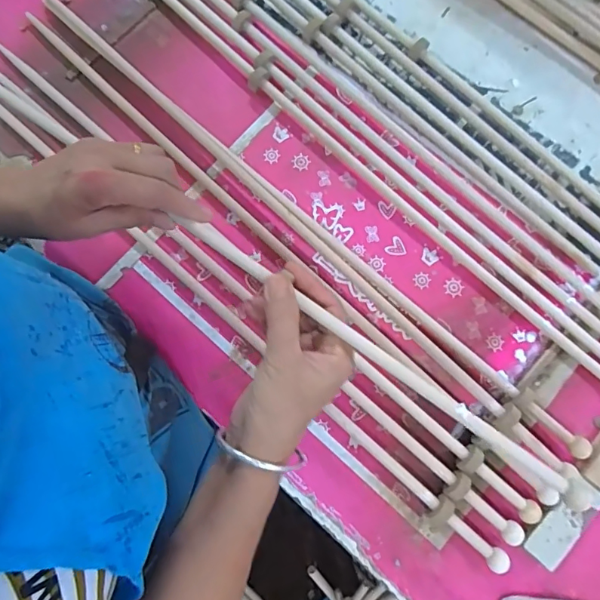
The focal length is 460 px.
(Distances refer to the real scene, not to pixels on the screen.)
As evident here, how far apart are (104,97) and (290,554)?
0.92 metres

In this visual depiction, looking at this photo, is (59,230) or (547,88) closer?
(59,230)

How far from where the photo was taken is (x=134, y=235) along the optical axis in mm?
446

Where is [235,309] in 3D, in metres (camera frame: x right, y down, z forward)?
(-0.065, 0.007, 0.451)

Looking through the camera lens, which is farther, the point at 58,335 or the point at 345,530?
the point at 345,530

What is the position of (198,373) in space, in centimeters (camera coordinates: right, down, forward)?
(-9.9, 7.0, 45.0)

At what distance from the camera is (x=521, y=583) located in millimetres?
432

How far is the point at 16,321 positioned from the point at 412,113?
1.371 feet

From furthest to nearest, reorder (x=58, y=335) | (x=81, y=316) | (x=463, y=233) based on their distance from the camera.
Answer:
(x=463, y=233) > (x=81, y=316) > (x=58, y=335)

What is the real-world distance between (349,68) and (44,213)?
1.137ft

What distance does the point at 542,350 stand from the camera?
45.6 centimetres

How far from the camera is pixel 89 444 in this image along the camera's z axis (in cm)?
25.6

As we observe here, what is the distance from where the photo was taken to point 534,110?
485 millimetres

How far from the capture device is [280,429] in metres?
0.32

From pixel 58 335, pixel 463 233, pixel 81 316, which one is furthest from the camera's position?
pixel 463 233

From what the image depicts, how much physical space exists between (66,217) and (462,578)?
447 mm

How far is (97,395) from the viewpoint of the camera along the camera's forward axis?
281mm

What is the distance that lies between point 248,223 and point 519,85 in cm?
32.6

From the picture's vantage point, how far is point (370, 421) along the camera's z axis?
0.45 meters

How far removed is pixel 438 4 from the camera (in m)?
0.49

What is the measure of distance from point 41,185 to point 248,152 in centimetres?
21.7

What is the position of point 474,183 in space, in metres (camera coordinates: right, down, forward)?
(0.178, -0.122, 0.473)

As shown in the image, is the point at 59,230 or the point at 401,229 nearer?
the point at 59,230
